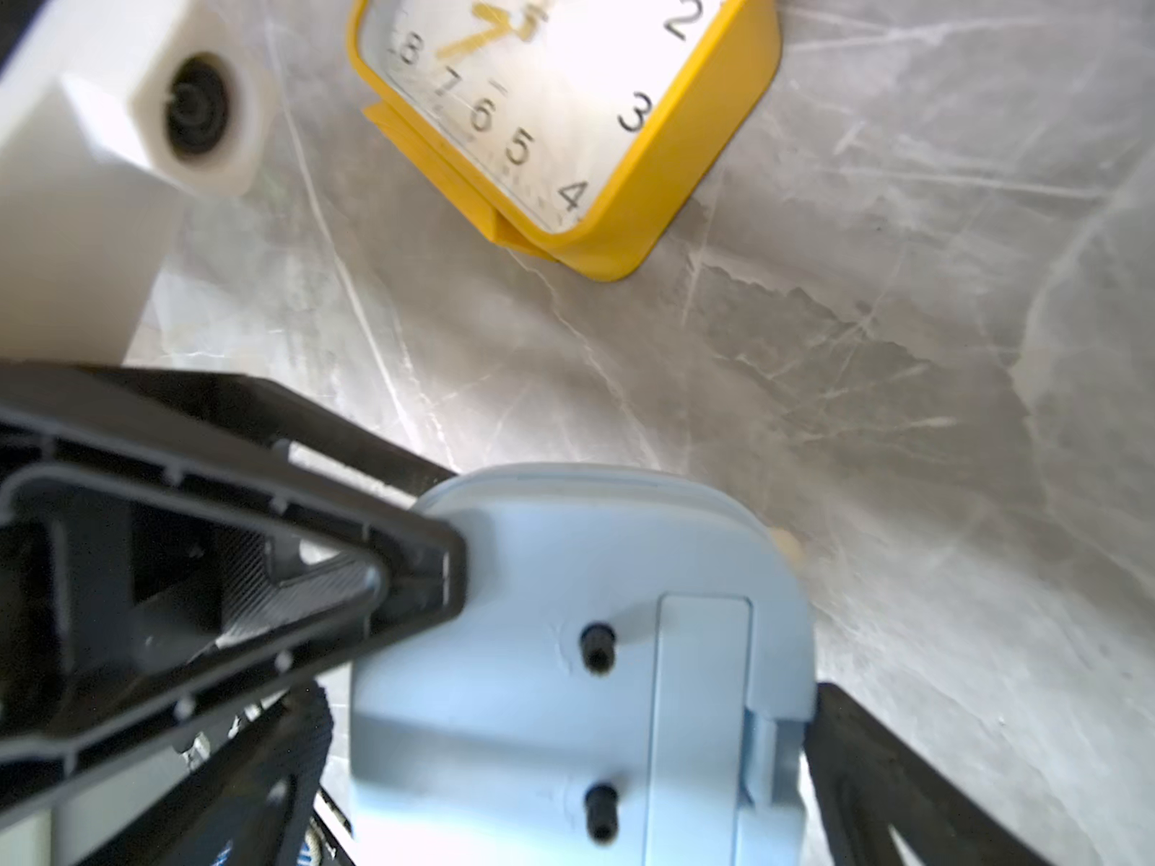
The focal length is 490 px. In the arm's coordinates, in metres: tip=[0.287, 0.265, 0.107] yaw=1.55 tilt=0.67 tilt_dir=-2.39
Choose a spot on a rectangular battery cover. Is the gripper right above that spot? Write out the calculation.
Rectangular battery cover: pixel (699, 721)
Going straight down, the gripper lands at: (564, 709)
Error right in the picture ≈ 0.025 m
Error up in the picture ≈ 0.003 m
Picture right, in the arm's axes = (cos(yaw), sin(yaw)) = (cos(1.55), sin(1.55)) = (0.021, 1.000)
Picture up, in the arm's axes = (-sin(yaw), cos(yaw)) = (-1.000, 0.021)
Move = error right × picture right + error up × picture up = 0.025 × (0.021, 1.000) + 0.003 × (-1.000, 0.021) = (-0.002, 0.025) m
New position = tip + move = (0.287, 0.265) + (-0.002, 0.025) = (0.285, 0.290) m
Distance to move = √((-0.002)² + 0.025²) = 0.025 m
Lined up (within 0.02 m)? 0.025 ≥ 0.02, so no
